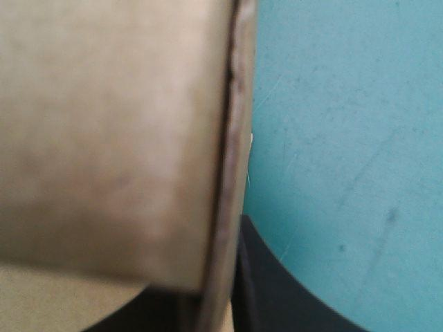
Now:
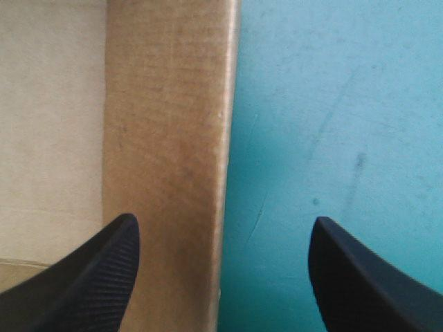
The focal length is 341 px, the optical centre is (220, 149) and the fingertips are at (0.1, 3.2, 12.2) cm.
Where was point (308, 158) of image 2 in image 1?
[340, 203]
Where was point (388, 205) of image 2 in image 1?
[418, 266]
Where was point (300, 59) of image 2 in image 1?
[345, 111]
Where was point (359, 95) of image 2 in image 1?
[397, 152]
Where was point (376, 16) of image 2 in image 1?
[421, 86]
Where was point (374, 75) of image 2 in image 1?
[414, 137]
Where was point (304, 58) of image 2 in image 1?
[348, 111]
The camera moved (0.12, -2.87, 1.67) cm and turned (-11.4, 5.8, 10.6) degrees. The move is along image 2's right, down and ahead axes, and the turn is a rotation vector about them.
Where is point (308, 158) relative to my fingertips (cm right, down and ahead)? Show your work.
In image 1: (340, 203)
Lens distortion: small
Without the rotation = (340, 203) rotated by (11.4, -5.8, -10.6) degrees = (303, 115)
Shift in y = 115 - 158 = -43 px
Pixels from centre = 115 - 149 = -34 px
Depth = (focal length * move down - pixels from centre * move ahead) / shift = (341 * (-2.87) - (-34) * 1.67) / (-43) = (-978.67 - (-56.78)) / (-43) = -921.89 / (-43) = 21.4 cm
Right of the camera = (x - centre x) * depth / focal length = (308 - 220) * 21.4 / 341 = 5.5 cm
Down from the camera = (y - centre y) * depth / focal length = (158 - 149) * 21.4 / 341 = 0.6 cm
Offset = (right, down, depth) - fingertips = (5.5, 0.6, 21.4) - (0.1, 3.2, 12.2) = (5.4, -2.6, 9.2) cm
Between the fingers? no
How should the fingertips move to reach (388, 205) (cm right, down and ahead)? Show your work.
In image 1: (418, 266)
Lens distortion: small
Without the rotation = (418, 266) rotated by (11.4, -5.8, -10.6) degrees = (379, 159)
Shift in y = 159 - 205 = -46 px
Pixels from centre = 159 - 149 = 10 px
Depth = (focal length * move down - pixels from centre * move ahead) / shift = (341 * (-2.87) - 10 * 1.67) / (-46) = (-978.67 - 16.7) / (-46) = -995.37 / (-46) = 21.6 cm
Right of the camera = (x - centre x) * depth / focal length = (388 - 220) * 21.6 / 341 = 10.6 cm
Down from the camera = (y - centre y) * depth / focal length = (205 - 149) * 21.6 / 341 = 3.5 cm
Offset = (right, down, depth) - fingertips = (10.6, 3.5, 21.6) - (0.1, 3.2, 12.2) = (10.5, 0.3, 9.4) cm
Between the fingers? no
